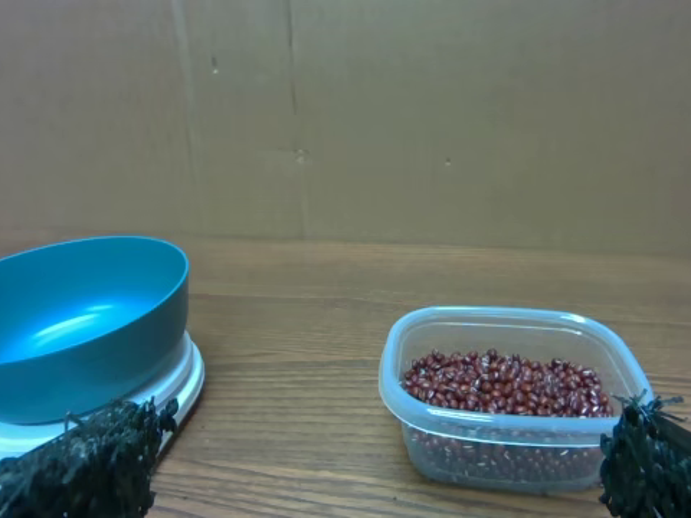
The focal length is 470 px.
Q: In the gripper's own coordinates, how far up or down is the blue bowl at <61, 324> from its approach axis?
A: It's 13.4 centimetres down.
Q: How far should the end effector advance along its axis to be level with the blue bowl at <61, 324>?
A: Close to 24.4 centimetres.
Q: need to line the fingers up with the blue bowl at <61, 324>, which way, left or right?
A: For the blue bowl at <61, 324>, it's left.
